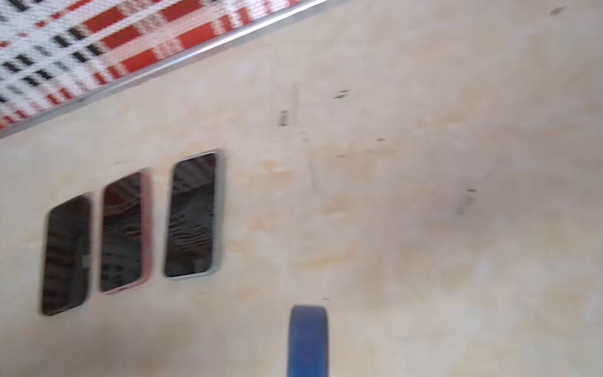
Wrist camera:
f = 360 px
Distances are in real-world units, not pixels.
est. distance pixel (x=556, y=210) to pixel (x=395, y=57): 234 millimeters.
real distance pixel (x=561, y=183) to pixel (x=301, y=284): 253 millimeters.
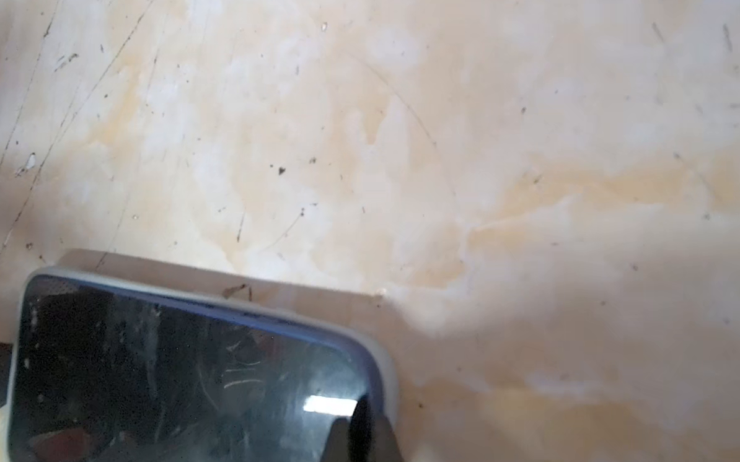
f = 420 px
est. distance pixel (x=589, y=23) to pixel (x=154, y=322): 142 millimeters.
real distance pixel (x=189, y=360) to pixel (x=80, y=119): 117 millimeters.
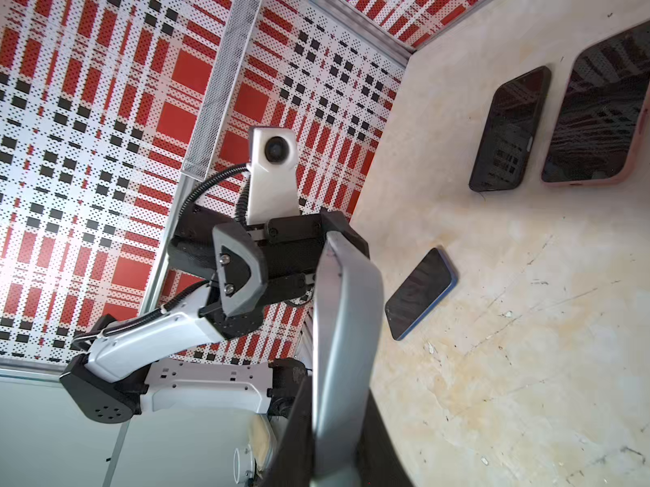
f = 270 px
est. distance pixel (x=416, y=375) to pixel (x=626, y=321): 242 millimeters.
real distance pixel (x=46, y=412) to pixel (x=103, y=407): 503 millimeters.
